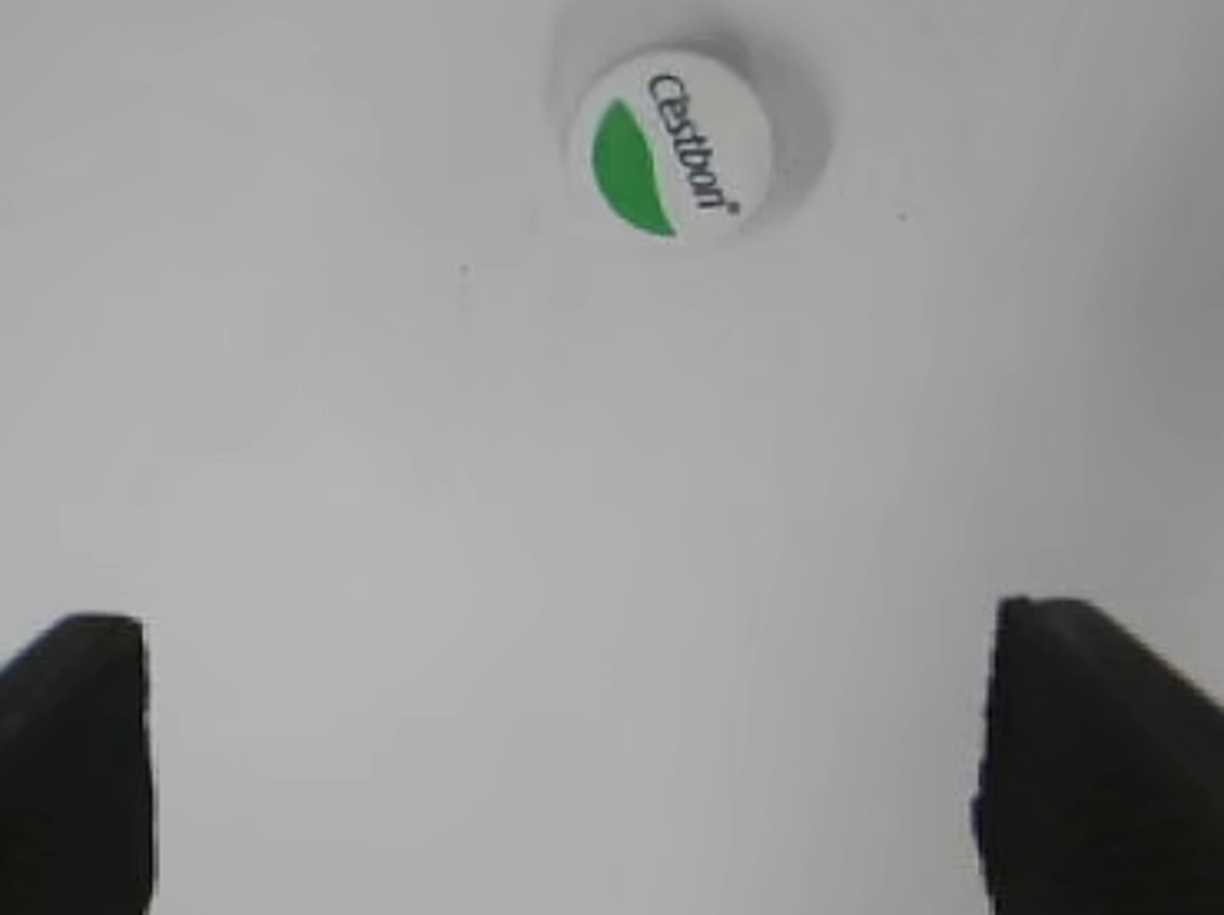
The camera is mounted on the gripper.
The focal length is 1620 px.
**Could a parallel gripper set to 1 cm close around the cap? Answer yes or no.**
no

**Estimate depth: the cap.**
22.6 cm

